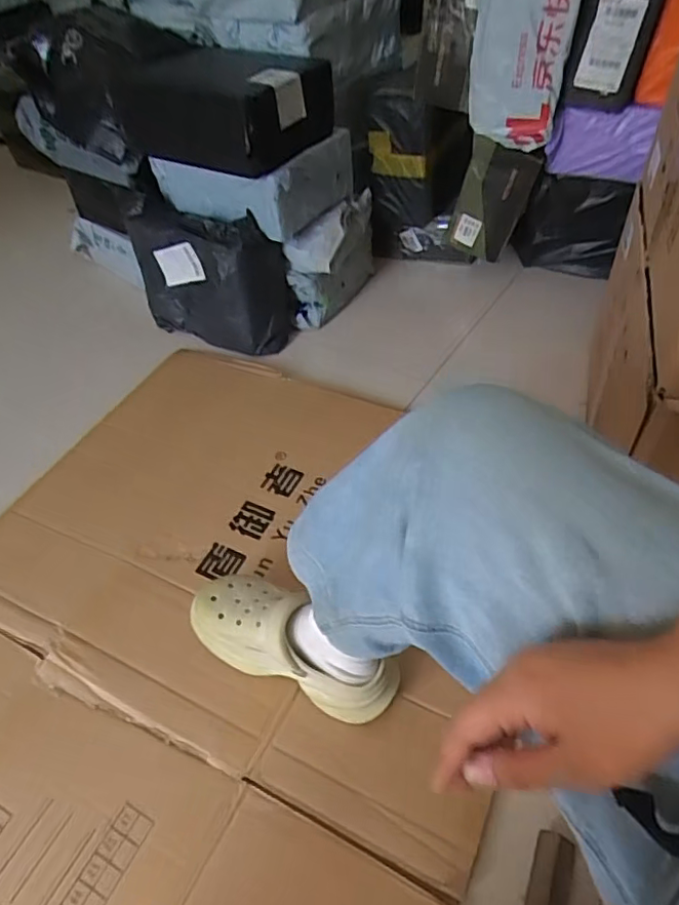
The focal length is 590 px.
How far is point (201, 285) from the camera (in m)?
1.179
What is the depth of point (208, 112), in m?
1.052
